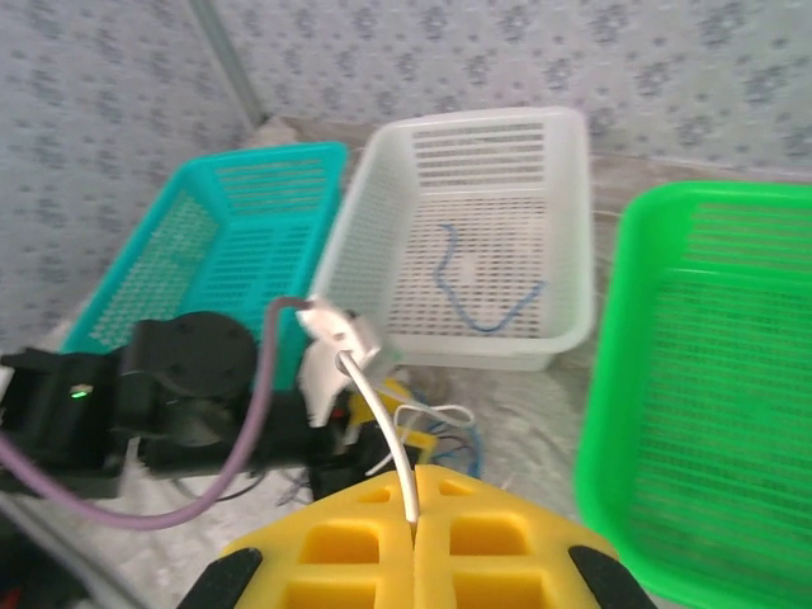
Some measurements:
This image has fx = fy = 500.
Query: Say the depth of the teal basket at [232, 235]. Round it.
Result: 29 inches
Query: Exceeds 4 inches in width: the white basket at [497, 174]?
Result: Yes
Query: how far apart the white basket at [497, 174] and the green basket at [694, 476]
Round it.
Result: 16 inches
